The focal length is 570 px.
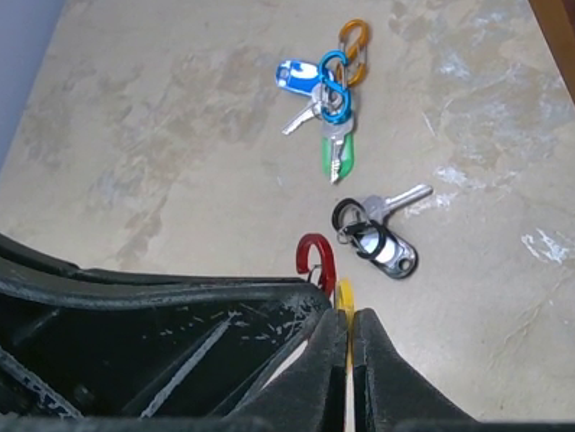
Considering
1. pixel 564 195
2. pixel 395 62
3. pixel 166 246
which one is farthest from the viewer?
pixel 166 246

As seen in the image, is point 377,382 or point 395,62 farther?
point 395,62

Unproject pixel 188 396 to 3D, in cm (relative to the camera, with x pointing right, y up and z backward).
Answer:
(-3.1, -5.7, -17.9)

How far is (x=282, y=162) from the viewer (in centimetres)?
41.1

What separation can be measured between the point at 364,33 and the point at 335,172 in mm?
102

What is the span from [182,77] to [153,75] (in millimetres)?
43

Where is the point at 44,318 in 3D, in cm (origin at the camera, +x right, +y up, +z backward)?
(-6.5, -2.8, -15.9)

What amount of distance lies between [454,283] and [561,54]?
132 mm

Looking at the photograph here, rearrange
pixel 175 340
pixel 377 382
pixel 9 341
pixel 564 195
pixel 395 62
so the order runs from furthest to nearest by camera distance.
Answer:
pixel 395 62, pixel 564 195, pixel 175 340, pixel 9 341, pixel 377 382

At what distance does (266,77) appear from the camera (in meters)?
0.451

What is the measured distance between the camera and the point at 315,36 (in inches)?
17.01

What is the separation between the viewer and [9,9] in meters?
0.713

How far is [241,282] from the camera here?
19.0cm

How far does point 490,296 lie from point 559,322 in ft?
0.124

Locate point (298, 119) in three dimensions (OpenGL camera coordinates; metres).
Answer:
(0.009, 0.068, -0.413)

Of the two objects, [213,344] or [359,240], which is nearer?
[213,344]

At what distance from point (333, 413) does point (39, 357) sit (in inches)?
4.27

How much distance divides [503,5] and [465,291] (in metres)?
0.176

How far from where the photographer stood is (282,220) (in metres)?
0.393

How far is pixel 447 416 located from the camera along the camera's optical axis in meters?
0.075

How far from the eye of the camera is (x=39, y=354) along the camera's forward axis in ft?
0.524

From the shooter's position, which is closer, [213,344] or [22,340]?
[22,340]

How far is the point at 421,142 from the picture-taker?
1.125 ft
